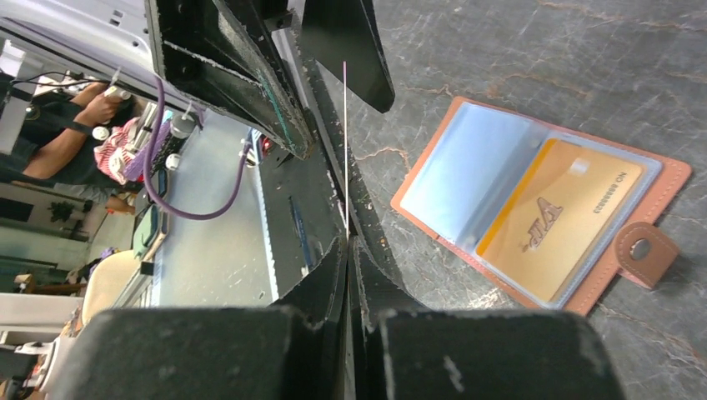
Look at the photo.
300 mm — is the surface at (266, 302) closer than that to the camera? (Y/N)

N.

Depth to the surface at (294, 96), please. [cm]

15.6 cm.

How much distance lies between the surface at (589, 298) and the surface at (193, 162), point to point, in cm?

74.2 cm.

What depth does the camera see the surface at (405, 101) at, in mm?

338 mm.

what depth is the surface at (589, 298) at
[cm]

18.4 cm.

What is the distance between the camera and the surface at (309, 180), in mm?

411 mm.

